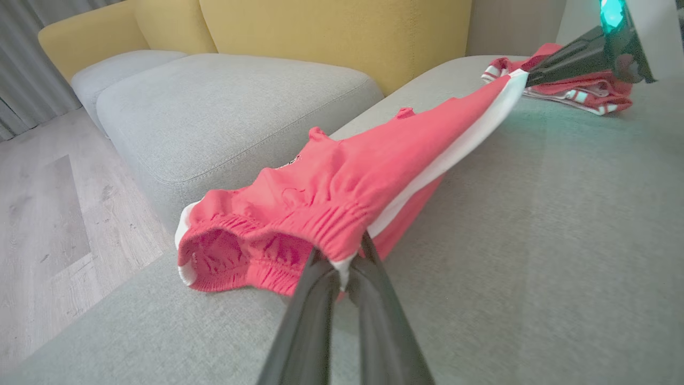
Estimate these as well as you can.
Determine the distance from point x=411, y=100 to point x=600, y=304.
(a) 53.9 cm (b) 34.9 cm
b
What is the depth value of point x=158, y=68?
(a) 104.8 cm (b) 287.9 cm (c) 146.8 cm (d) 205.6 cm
a
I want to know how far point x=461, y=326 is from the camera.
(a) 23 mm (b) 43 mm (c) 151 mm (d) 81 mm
c
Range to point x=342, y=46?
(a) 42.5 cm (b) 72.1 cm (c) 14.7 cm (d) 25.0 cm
b
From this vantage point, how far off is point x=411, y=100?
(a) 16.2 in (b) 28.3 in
a
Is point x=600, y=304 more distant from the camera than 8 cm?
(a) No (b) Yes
b
